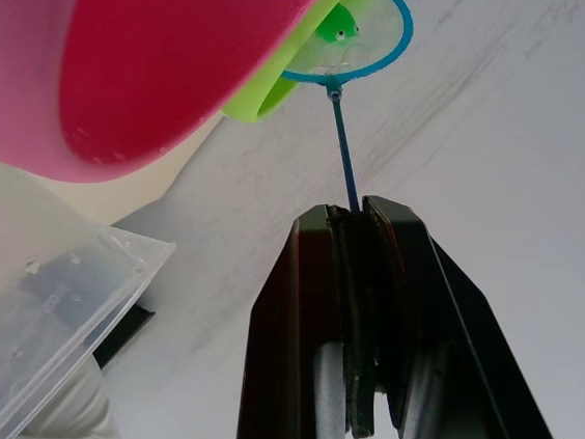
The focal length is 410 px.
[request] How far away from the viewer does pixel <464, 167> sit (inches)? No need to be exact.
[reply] 24in
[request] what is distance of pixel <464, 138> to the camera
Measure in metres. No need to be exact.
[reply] 0.59m
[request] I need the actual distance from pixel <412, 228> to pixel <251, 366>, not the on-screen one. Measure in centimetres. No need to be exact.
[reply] 4cm
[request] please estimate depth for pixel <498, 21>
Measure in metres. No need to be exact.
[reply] 0.55m
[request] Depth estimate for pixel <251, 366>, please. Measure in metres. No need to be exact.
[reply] 0.06m
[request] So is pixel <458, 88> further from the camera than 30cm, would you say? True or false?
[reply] true
